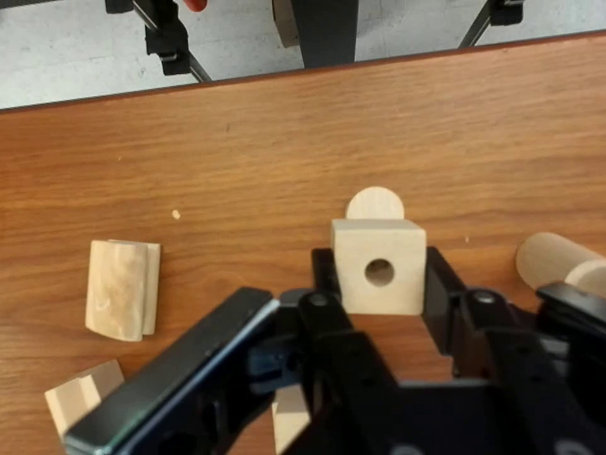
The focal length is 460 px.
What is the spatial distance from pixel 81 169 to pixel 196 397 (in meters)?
0.235

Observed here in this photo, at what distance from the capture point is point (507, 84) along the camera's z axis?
26.3 centimetres

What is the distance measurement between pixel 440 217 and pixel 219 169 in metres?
0.132

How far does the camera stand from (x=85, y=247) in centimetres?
28.2

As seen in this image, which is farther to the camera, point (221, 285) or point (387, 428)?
point (221, 285)

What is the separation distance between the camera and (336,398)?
0.088 m

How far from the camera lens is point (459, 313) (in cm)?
13.0

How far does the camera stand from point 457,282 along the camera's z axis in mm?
140

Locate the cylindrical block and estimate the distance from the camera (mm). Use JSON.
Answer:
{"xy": [375, 204], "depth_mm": 234}

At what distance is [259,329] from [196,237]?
17.2cm

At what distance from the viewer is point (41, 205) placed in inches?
11.23

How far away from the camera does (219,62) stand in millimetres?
1065

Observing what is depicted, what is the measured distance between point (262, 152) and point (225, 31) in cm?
90.3

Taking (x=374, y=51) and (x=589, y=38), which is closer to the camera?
(x=589, y=38)

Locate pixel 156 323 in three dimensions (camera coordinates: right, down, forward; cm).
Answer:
(-8.8, 5.7, 27.7)

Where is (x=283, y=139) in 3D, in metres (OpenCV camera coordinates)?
(-0.011, -0.052, 0.273)

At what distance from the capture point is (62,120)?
0.935 ft

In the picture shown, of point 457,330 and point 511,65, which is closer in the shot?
point 457,330
